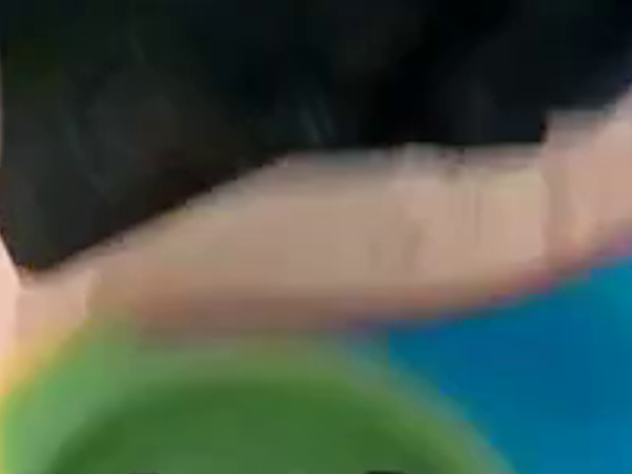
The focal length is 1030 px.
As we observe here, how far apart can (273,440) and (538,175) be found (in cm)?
11.3

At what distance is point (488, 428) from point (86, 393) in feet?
0.31

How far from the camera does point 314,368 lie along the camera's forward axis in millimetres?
122

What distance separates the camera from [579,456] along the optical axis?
188mm

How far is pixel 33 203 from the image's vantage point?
14.2cm

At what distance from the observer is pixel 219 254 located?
0.20 meters

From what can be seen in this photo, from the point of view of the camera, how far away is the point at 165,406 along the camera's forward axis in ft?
0.38

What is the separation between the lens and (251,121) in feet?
0.32

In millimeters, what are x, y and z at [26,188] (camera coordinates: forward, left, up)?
(141, 41, 7)

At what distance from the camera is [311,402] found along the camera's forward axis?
12.2 centimetres

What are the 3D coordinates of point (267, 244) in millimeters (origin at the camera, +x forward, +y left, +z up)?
(198, 10, -2)

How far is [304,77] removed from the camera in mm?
95

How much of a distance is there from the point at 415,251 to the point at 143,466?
3.90 inches

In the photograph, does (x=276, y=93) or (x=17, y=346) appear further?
(x=17, y=346)

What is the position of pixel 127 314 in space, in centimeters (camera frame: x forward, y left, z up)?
(18.7, 3.5, -1.4)

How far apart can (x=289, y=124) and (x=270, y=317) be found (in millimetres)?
98

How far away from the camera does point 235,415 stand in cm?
12.0

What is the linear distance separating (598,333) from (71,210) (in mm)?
110
